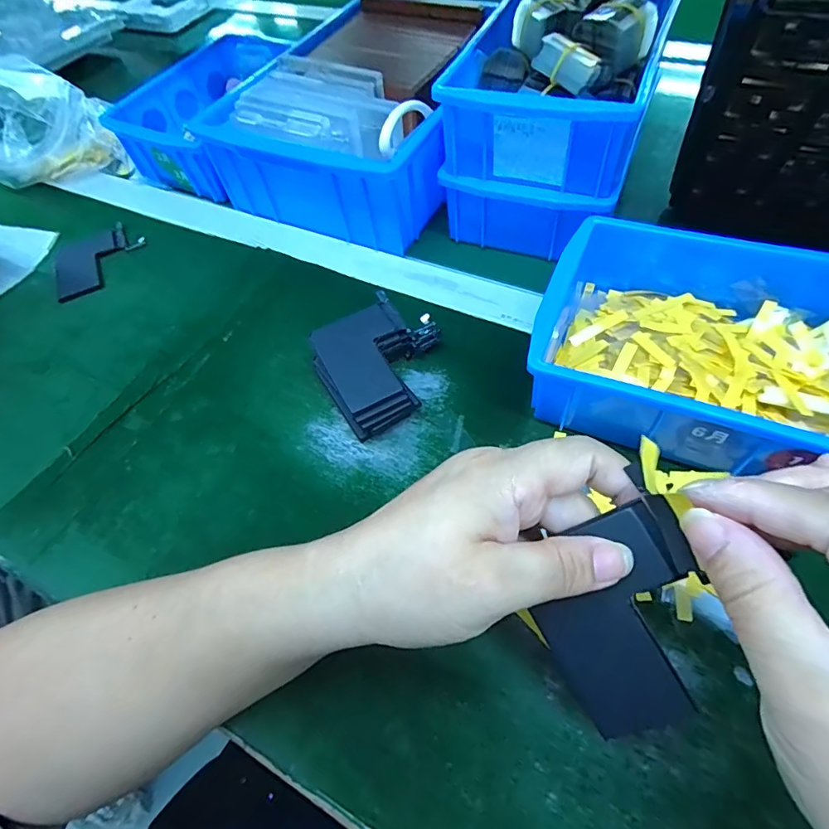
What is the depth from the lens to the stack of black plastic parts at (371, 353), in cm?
32.6
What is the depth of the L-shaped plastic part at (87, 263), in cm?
44.0
